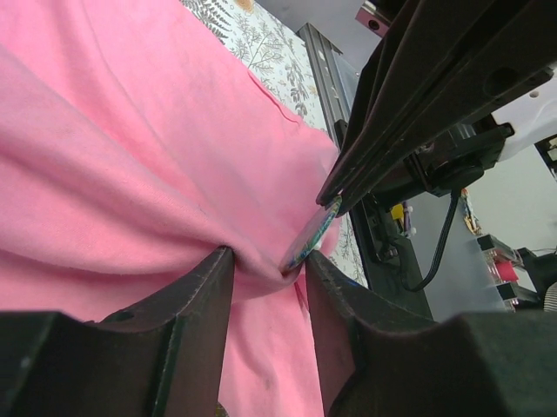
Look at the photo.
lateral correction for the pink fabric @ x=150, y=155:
left
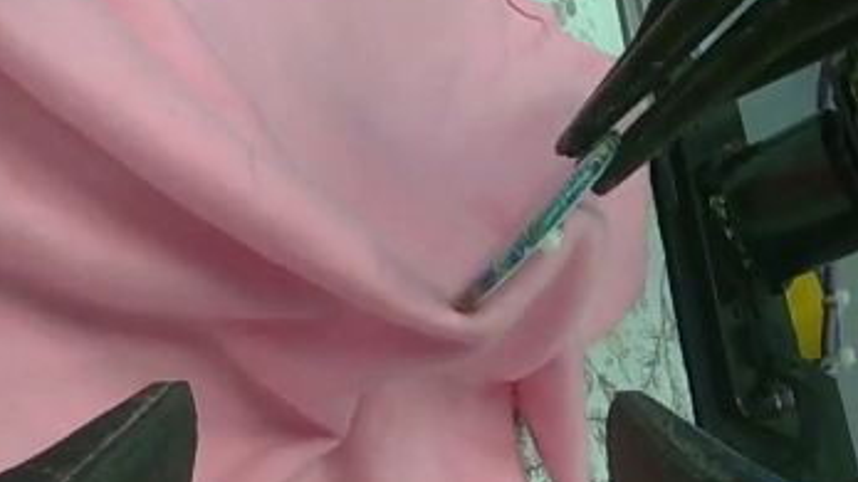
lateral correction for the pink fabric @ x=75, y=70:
left
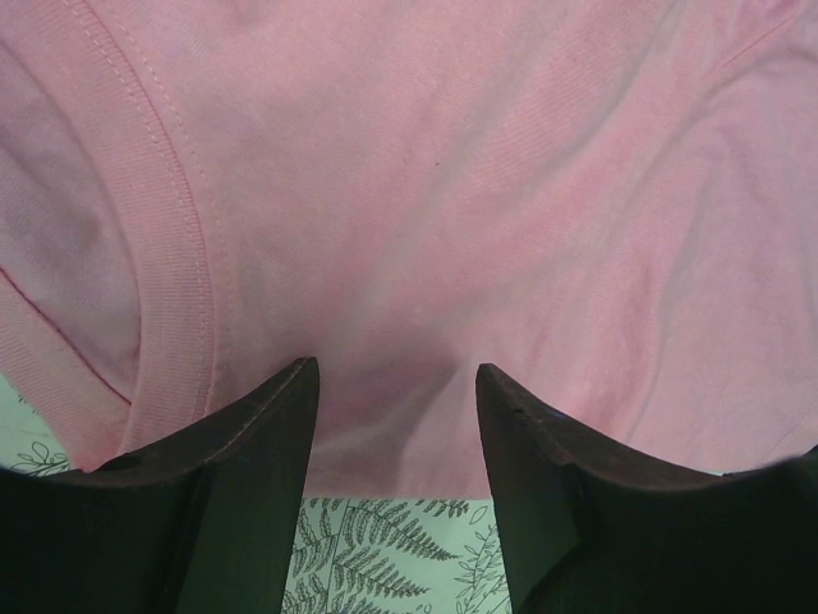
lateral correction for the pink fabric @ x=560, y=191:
right
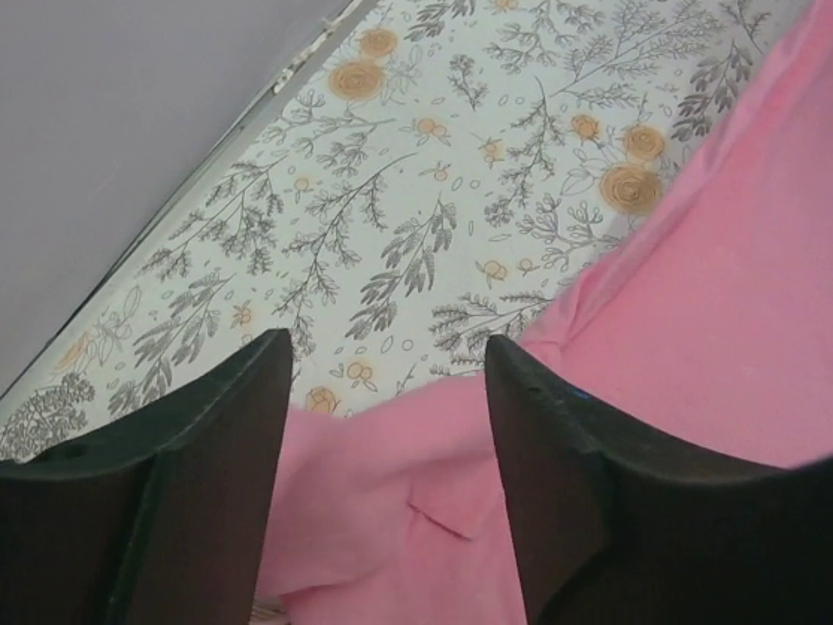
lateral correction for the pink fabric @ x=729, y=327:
right
